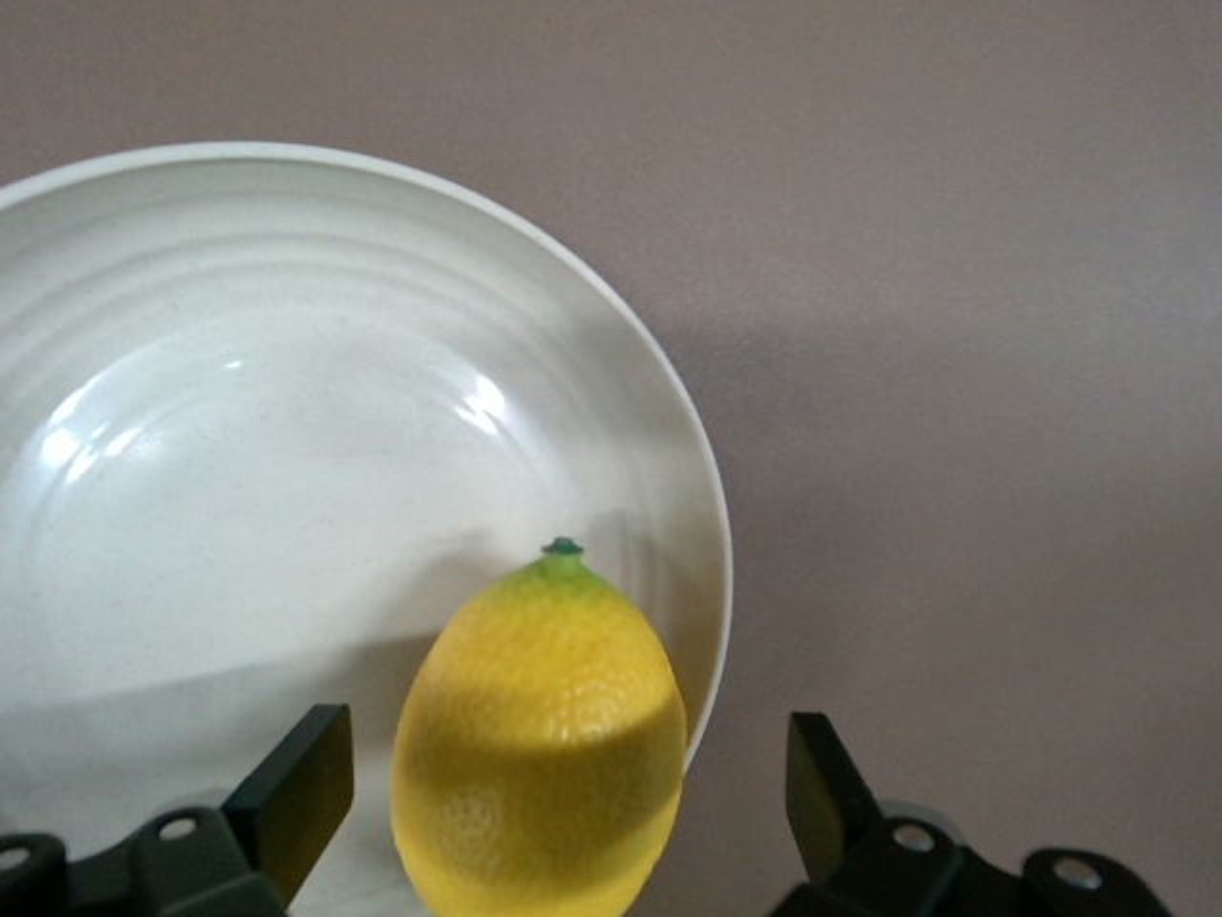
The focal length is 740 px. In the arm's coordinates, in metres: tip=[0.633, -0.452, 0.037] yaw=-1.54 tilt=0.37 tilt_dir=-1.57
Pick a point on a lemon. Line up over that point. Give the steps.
Lemon: at (541, 742)
Going straight down, the gripper lands at: (570, 746)
Offset right in the image ~ -0.014 m
Offset up in the image ~ 0.014 m
Image right, in the arm's axes = (cos(yaw), sin(yaw)) = (cos(-1.54), sin(-1.54)) = (0.031, -1.000)
Image up, in the arm's axes = (-sin(yaw), cos(yaw)) = (1.000, 0.031)
Move = offset right * image right + offset up * image up = -0.014 * (0.031, -1.000) + 0.014 * (1.000, 0.031) = (0.014, 0.014) m
Goal = tip + move = (0.633, -0.452) + (0.014, 0.014) = (0.647, -0.438) m
Distance to move = sqrt(0.014**2 + 0.014**2) = 0.01980 m
Lined up already (within 0.02 m)? 0.01980 < 0.02, so yes
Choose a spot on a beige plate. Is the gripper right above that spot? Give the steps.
Beige plate: at (287, 440)
Going straight down, the gripper lands at: (570, 746)
Offset right in the image ~ -0.055 m
Offset up in the image ~ 0.070 m
Image right, in the arm's axes = (cos(yaw), sin(yaw)) = (cos(-1.54), sin(-1.54)) = (0.031, -1.000)
Image up, in the arm's axes = (-sin(yaw), cos(yaw)) = (1.000, 0.031)
Move = offset right * image right + offset up * image up = -0.055 * (0.031, -1.000) + 0.070 * (1.000, 0.031) = (0.068, 0.057) m
Goal = tip + move = (0.633, -0.452) + (0.068, 0.057) = (0.701, -0.395) m
Distance to move = sqrt(0.068**2 + 0.057**2) = 0.089 m
Lined up (within 0.02 m)? 0.089 >= 0.02, so no
